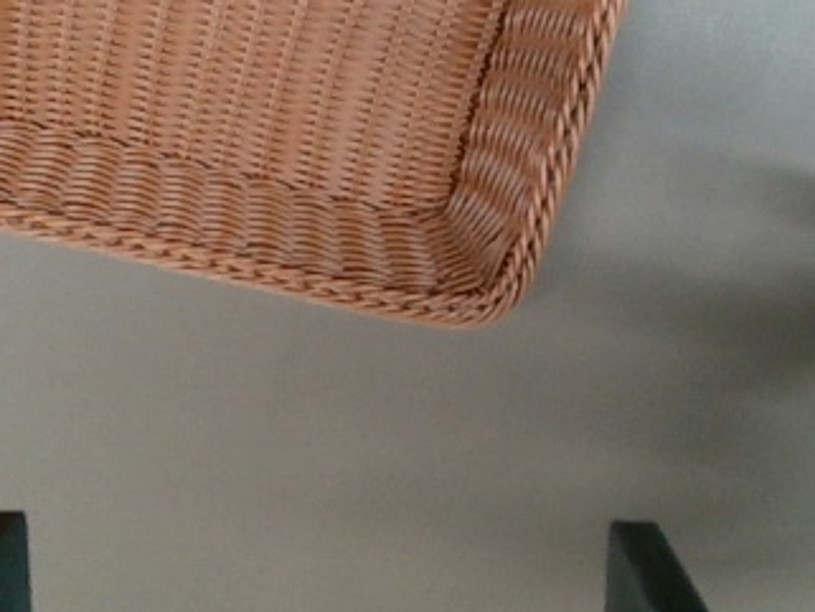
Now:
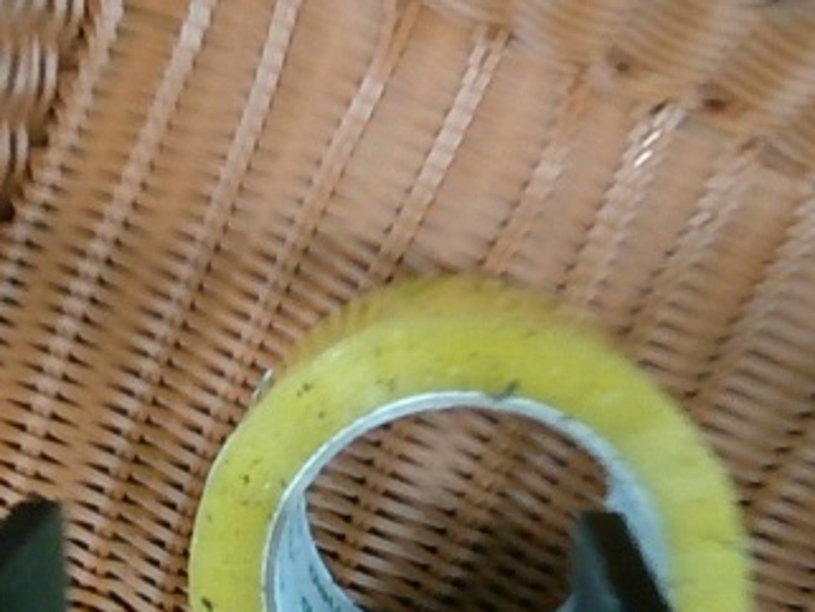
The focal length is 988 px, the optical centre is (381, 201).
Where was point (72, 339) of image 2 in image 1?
out of view
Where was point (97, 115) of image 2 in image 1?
out of view
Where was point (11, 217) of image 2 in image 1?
out of view
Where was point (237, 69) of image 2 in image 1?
out of view
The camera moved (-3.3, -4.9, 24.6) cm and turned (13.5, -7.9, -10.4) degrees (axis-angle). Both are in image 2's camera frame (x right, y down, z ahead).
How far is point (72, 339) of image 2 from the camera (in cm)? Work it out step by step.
In image 1: out of view, so can't triangulate
Estimated depth ≈ 24.7 cm
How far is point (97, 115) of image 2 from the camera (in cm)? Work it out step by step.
In image 1: out of view, so can't triangulate
Estimated depth ≈ 24.1 cm
